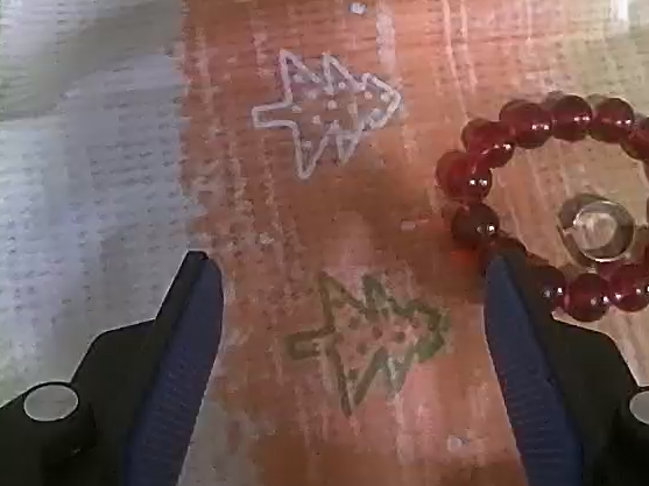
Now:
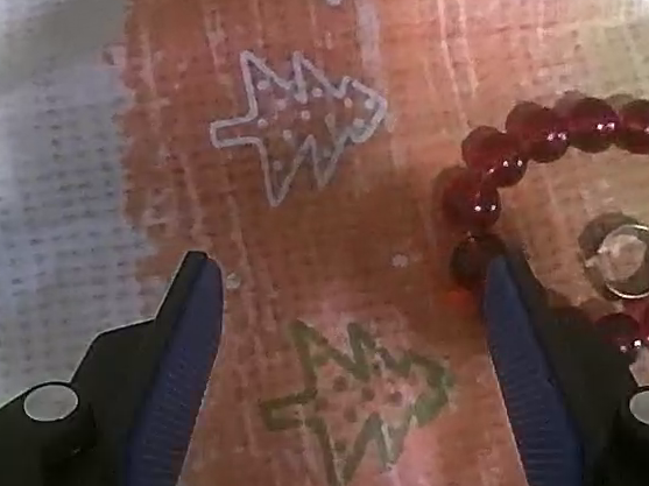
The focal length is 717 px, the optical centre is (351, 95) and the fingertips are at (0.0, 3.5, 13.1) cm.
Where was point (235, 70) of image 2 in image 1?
[275, 65]
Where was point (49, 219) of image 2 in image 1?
[113, 182]
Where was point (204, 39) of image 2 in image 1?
[250, 38]
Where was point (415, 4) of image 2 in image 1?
[425, 15]
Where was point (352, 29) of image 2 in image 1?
[373, 35]
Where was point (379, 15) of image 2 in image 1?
[395, 24]
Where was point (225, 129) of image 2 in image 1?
[265, 113]
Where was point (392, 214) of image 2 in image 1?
[403, 187]
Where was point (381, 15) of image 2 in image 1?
[397, 24]
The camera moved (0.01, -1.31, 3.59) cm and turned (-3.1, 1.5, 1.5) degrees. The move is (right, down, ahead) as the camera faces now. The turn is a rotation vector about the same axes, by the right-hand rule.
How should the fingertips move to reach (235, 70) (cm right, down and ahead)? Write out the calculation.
Same point in image 1: (275, 65)
Lens distortion: small
Without the rotation = (275, 65) rotated by (3.1, -1.5, -1.5) degrees = (254, 28)
Disparity in y = 28 − 70 = -42 px
Pixels from centre = 28 − 95 = -67 px
Depth = (focal length × move down − pixels from centre × move ahead) / disparity = (717 × (-1.31) − (-67) × 3.59) / (-42) = (-939.27 − (-240.53)) / (-42) = -698.74 / (-42) = 16.6 cm
Right of the camera = (x − centre x) × depth / focal length = (235 − 351) × 16.6 / 717 = -2.7 cm
Down from the camera = (y − centre y) × depth / focal length = (70 − 95) × 16.6 / 717 = -0.6 cm
From the fingertips = (right, down, depth) − fingertips = (-2.7, -0.6, 16.6) − (0.0, 3.5, 13.1) = (-2.7, -4.1, 3.5) cm
Is that point where the fingertips would close? no
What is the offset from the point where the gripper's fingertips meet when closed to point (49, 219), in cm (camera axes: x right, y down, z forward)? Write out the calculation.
Same point in image 1: (113, 182)
Lens distortion: significant, but it mostly cancels in the depth
Without the rotation = (113, 182) rotated by (3.1, -1.5, -1.5) degrees = (95, 150)
Disparity in y = 150 − 219 = -69 px
Pixels from centre = 150 − 95 = 55 px
Depth = (focal length × move down − pixels from centre × move ahead) / disparity = (717 × (-1.31) − 55 × 3.59) / (-69) = (-939.27 − 197.45) / (-69) = -1136.72 / (-69) = 16.5 cm
Right of the camera ≈ -7.5 cm
Down from the camera ≈ 3.1 cm
From the fingertips = (right, down, depth) − fingertips = (-7.5, 3.1, 16.5) − (0.0, 3.5, 13.1) = (-7.5, -0.4, 3.4) cm
Is that point where the fingertips would close? no
